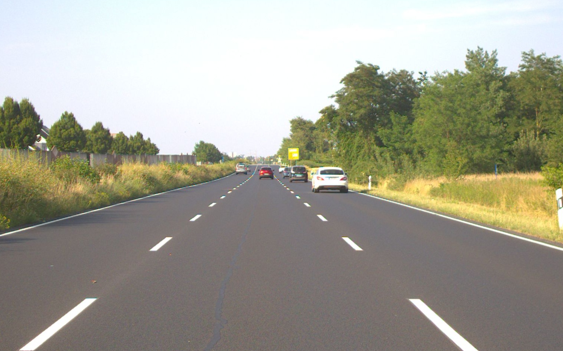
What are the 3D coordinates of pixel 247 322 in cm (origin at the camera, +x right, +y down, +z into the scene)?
(-33, 141, 1236)

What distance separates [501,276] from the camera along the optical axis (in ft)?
57.3

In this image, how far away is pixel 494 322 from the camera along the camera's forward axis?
12.4 meters

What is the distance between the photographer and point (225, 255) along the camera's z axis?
20.9 meters

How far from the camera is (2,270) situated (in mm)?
18166

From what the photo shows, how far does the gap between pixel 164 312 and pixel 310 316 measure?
1.55 meters

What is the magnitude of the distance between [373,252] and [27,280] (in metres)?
7.23

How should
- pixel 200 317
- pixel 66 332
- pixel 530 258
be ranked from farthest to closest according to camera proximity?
1. pixel 530 258
2. pixel 200 317
3. pixel 66 332

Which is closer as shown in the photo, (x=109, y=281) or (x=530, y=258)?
(x=109, y=281)

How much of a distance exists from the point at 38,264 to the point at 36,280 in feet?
9.27

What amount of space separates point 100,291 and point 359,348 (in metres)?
5.20

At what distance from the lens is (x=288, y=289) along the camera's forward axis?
50.7 feet

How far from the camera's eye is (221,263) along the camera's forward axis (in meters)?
19.3

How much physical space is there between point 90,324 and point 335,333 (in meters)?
2.37

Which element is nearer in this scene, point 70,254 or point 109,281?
point 109,281

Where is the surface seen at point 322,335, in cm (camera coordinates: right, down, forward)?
(37, 143, 1146)

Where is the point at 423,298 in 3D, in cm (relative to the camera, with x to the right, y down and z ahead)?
(162, 139, 1457)

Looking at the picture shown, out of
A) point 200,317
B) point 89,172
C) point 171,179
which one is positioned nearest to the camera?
point 200,317

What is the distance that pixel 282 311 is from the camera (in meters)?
13.2

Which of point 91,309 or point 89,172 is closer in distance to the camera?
point 91,309

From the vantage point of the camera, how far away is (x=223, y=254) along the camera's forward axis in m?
21.3

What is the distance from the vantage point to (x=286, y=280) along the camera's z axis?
661 inches

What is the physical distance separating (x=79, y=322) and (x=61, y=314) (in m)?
0.72
